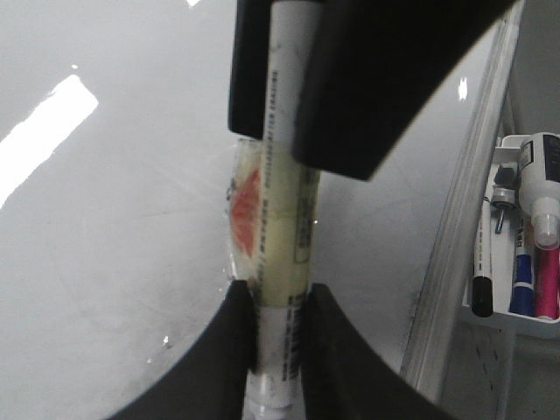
Q: Now find how far the spot at (311, 354) is from the spot at (227, 335). (in centimetres) Digits only.
A: 2.1
Q: Which one's nearer, the spot at (227, 335) or the spot at (90, 255)?
A: spot at (227, 335)
Q: Depth estimate for the spot at (311, 354), please. (in centimetres) Digits only.
A: 9.4
Q: Answer this for the image: the spot at (249, 213) closer to the camera than the spot at (358, 385)? (Y/N)
A: N
Q: The spot at (182, 93) is it farther from camera than the spot at (306, 51)? (Y/N)
A: Y
